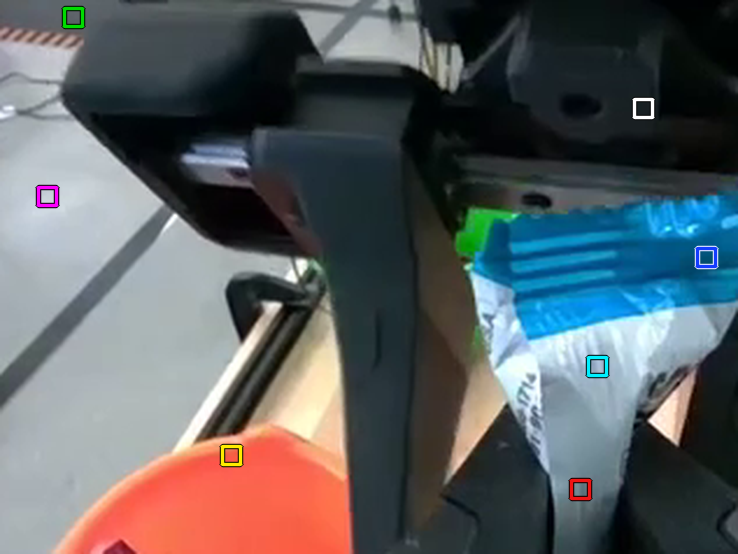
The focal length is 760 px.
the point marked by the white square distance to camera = 11.2 cm.
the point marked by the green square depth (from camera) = 328.8 cm.
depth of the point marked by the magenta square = 238.4 cm.
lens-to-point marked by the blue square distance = 8.1 cm.
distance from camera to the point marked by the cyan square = 7.8 cm.
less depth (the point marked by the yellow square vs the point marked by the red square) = The point marked by the red square.
